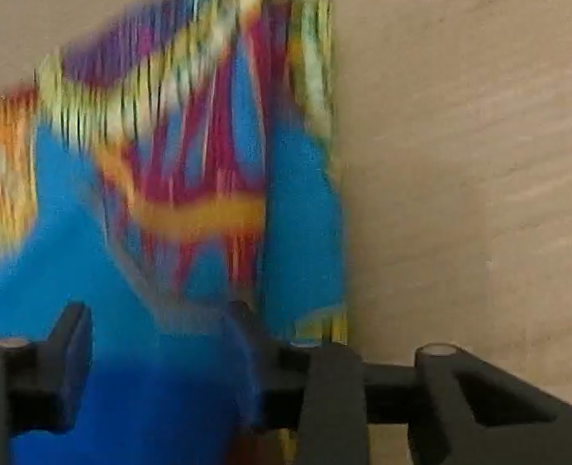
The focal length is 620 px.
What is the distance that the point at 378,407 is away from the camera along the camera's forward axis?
0.10m

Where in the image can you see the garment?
(60, 197)

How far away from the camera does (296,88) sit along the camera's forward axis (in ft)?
0.59

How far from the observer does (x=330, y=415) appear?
85 millimetres

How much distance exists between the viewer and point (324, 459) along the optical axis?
2.91 inches
